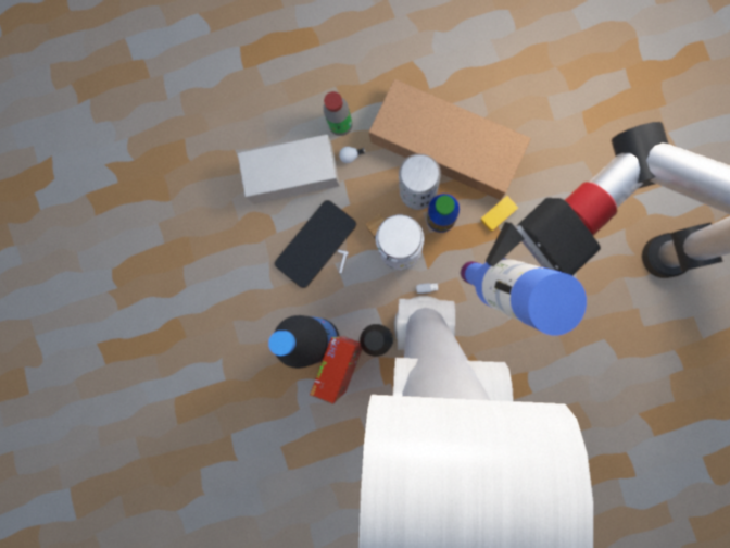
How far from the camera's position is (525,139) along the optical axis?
960mm

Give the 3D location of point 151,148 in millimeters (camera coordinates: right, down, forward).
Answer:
(-393, -231, 1067)

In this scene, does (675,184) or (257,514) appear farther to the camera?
(257,514)

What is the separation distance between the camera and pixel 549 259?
64.1cm

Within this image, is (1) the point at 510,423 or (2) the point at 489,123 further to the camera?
(2) the point at 489,123

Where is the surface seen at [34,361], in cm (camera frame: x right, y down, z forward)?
(-59.2, 15.7, 104.2)

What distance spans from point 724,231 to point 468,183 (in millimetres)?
426

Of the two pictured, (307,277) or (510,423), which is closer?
(510,423)

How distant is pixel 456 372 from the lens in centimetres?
35.9

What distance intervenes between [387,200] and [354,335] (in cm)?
24.6

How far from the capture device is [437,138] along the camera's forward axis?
972mm

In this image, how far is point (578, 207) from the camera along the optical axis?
0.632m

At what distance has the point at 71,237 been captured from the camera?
1.061 metres

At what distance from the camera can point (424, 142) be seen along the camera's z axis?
97.3 centimetres

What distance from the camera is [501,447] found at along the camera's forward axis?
0.215m

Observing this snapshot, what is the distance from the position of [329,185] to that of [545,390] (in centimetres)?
51.5

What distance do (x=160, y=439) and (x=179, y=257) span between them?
1.057 ft
